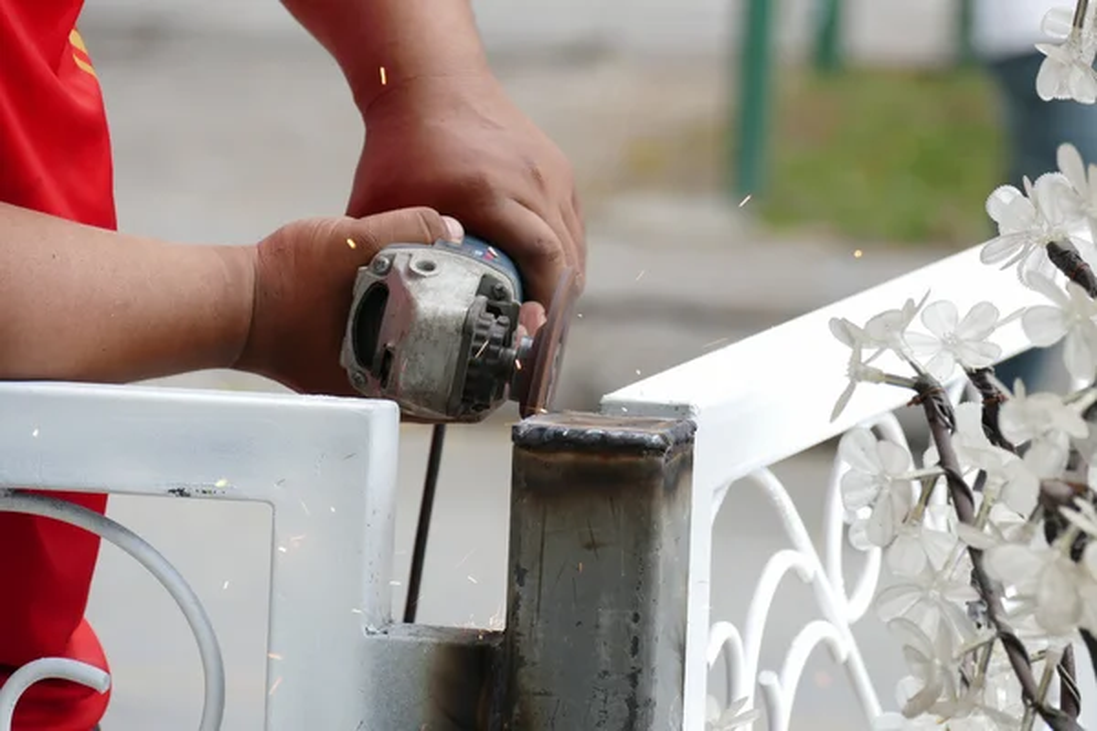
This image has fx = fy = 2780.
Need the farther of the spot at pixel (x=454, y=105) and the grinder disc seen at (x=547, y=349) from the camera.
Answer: the spot at pixel (x=454, y=105)
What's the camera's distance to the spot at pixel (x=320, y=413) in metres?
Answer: 1.39 metres
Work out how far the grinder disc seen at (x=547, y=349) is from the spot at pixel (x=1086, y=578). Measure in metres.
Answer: 0.50 metres
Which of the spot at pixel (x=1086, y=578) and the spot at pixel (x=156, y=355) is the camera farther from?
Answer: the spot at pixel (x=156, y=355)
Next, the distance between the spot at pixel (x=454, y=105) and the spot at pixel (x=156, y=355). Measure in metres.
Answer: 0.42 metres
